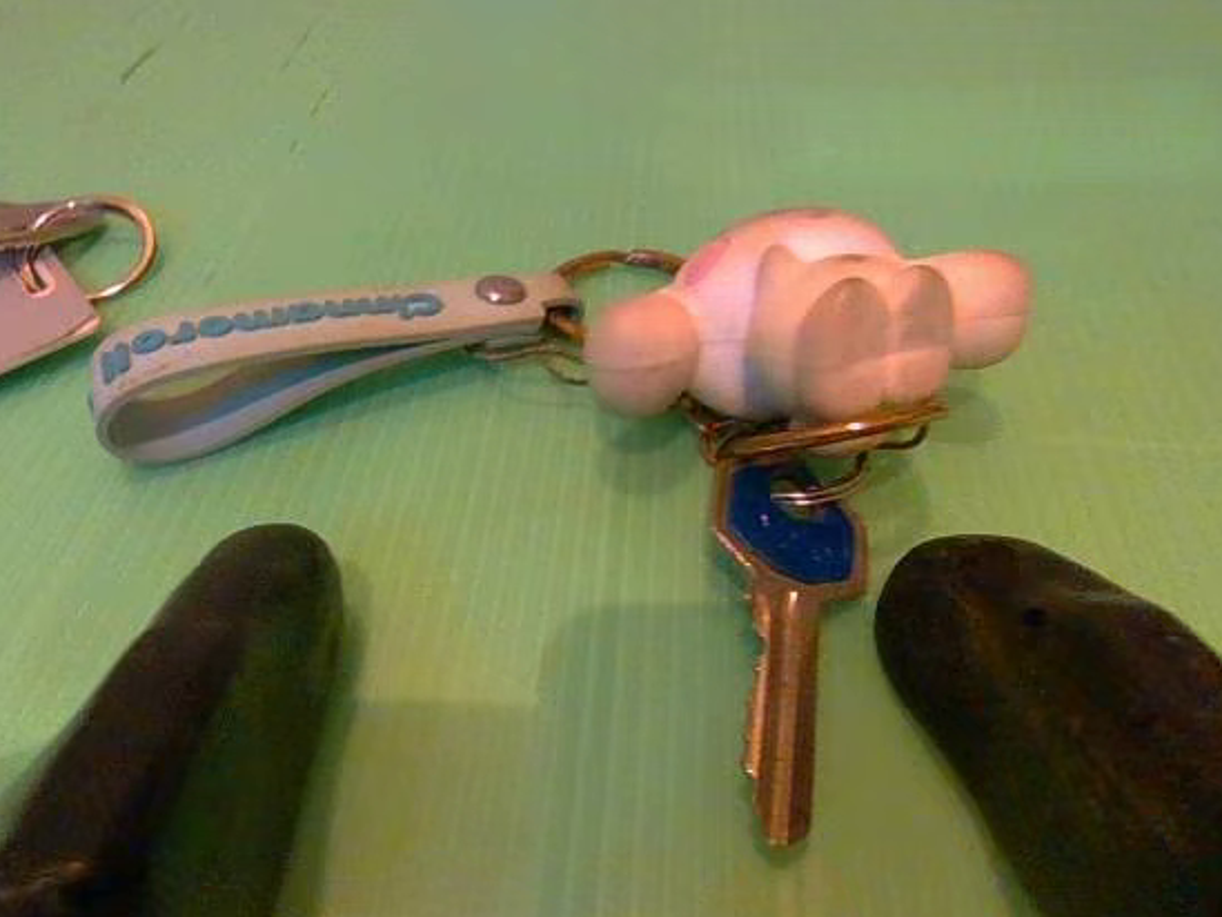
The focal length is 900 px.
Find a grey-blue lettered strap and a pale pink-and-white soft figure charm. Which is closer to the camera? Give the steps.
Grey-blue lettered strap: at (290, 339), depth ≈ 11.6 cm
Pale pink-and-white soft figure charm: at (802, 330), depth ≈ 9.5 cm
Depths: 9.5 < 11.6
Closer: pale pink-and-white soft figure charm
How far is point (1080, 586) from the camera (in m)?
0.082
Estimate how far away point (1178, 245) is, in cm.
13.8
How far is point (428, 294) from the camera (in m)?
0.125
